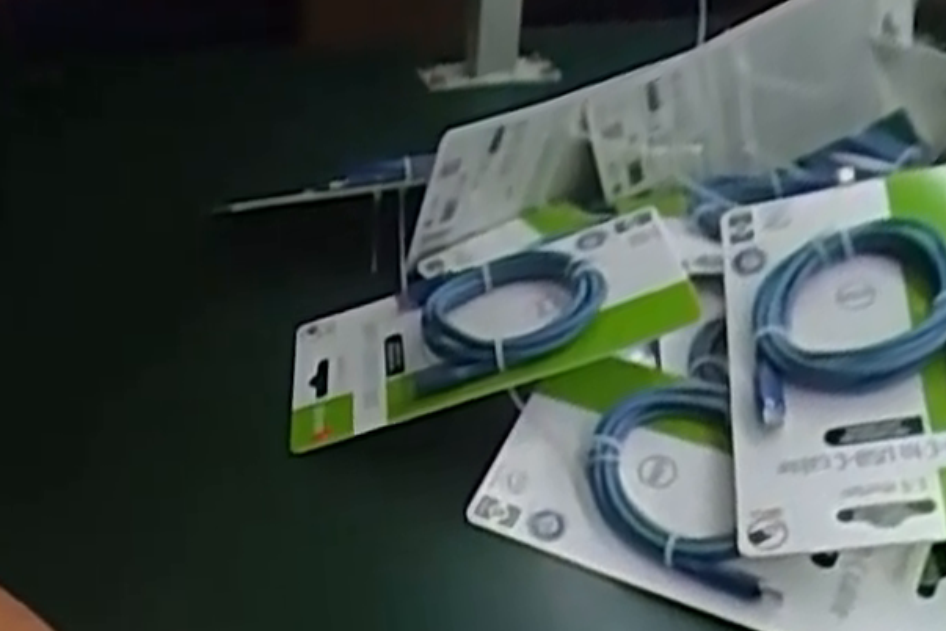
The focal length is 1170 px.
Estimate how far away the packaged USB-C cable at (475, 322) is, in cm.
51.5
